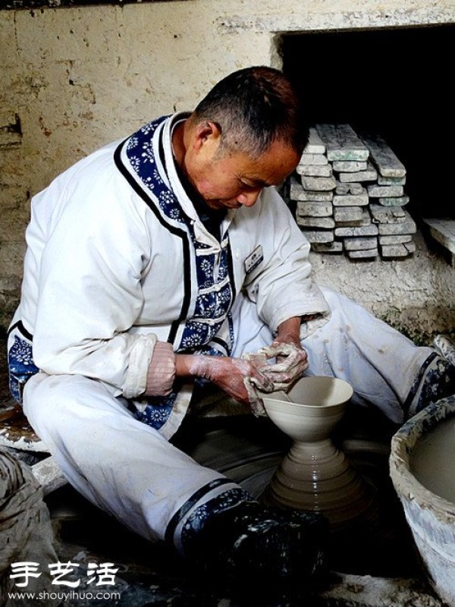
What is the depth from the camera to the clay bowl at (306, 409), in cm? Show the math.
Edges: (259, 394), (353, 394)
True size across the view ≈ 33.2 cm
Apparent size = 353 - 259 = 94 px
Focal length ≈ 770 px
Distance = focal length × true size / apparent size = 770 × 33.2 / 94 = 272.0 cm
